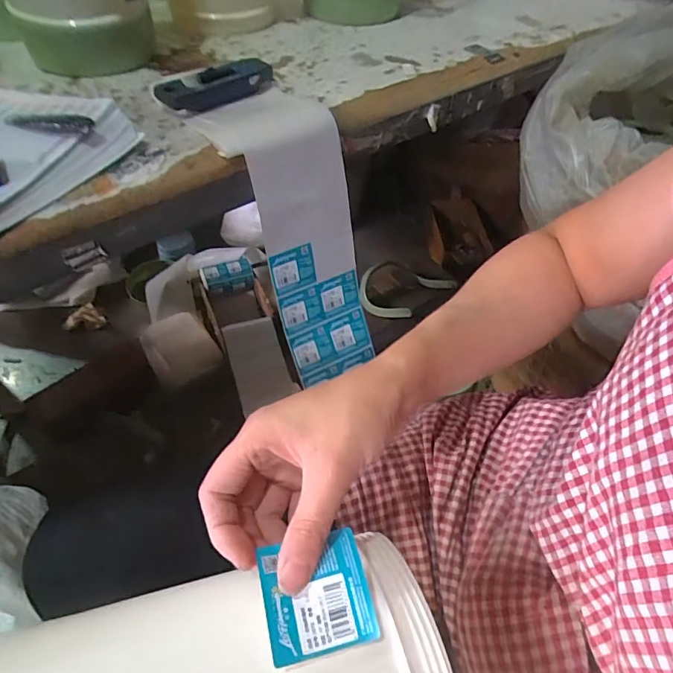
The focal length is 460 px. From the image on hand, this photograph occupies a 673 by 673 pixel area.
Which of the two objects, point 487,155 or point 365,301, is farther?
point 487,155

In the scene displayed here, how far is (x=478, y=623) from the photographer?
303 millimetres

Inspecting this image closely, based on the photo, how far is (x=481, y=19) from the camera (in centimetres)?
82.0

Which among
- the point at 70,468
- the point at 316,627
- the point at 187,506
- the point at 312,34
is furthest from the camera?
the point at 70,468

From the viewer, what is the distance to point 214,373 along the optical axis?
980 millimetres

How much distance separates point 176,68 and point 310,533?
0.599 metres

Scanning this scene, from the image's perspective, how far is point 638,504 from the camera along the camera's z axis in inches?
8.35

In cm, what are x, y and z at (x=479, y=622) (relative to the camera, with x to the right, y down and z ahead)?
(9.3, 18.6, 30.2)

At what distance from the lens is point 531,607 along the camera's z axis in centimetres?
28.7

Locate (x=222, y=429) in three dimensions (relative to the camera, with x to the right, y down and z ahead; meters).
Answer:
(-0.216, 0.177, 0.878)

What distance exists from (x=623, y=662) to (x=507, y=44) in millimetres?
738

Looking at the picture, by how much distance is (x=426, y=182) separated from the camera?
1403 mm

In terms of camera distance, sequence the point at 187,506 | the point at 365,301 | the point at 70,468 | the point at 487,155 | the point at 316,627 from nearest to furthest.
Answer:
the point at 316,627, the point at 187,506, the point at 70,468, the point at 365,301, the point at 487,155

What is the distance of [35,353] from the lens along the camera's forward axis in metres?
1.115

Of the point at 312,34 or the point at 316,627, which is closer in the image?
the point at 316,627

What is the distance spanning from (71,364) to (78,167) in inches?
31.86

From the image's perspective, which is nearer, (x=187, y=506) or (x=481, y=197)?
(x=187, y=506)

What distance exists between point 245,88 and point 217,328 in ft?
2.013

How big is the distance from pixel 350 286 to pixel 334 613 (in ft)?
1.385

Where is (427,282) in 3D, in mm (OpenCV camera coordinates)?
(220, -130, 1118)

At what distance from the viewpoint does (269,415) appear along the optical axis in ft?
0.886

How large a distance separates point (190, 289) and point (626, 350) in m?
1.061

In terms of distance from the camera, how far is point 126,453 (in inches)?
33.10
